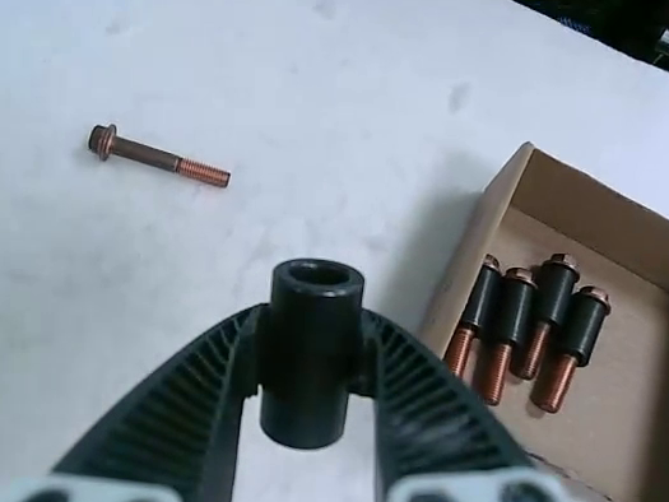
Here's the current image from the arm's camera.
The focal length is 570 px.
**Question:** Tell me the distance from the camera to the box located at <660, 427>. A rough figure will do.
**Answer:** 0.30 meters

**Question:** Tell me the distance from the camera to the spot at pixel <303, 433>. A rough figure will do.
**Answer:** 0.13 meters

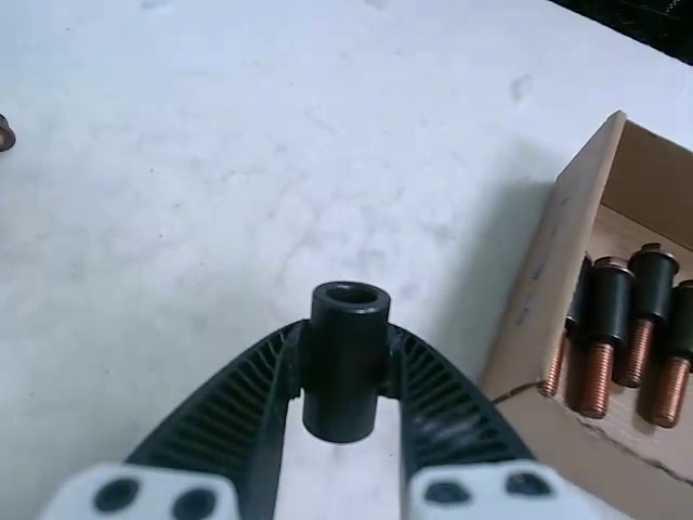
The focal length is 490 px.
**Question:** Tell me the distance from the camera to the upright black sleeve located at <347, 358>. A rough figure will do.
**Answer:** 0.12 meters

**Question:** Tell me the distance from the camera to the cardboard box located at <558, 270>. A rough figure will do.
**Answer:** 0.19 meters

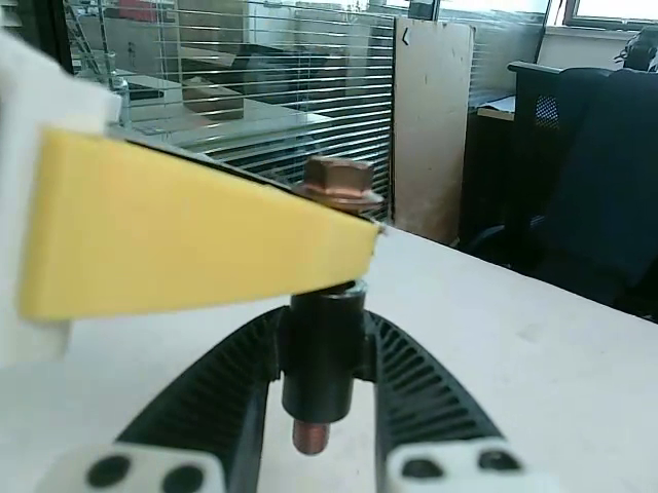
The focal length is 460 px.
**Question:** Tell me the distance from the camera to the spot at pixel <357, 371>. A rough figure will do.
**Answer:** 0.13 meters

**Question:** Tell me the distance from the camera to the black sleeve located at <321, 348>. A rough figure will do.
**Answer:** 0.12 meters

